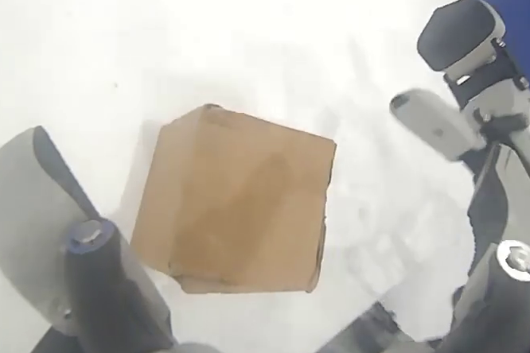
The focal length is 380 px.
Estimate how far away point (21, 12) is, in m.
0.205
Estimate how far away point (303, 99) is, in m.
0.312
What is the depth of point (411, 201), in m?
0.376
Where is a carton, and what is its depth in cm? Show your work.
Location: (237, 201)
Edge pixels: (217, 292), (256, 117)
Size in pixels = √((256 - 217)² + (292 - 117)²) = 179 px
True size ≈ 8.4 cm
Distance = focal length · true size / size in pixels = 380 · 8.4 / 179 = 17.8 cm
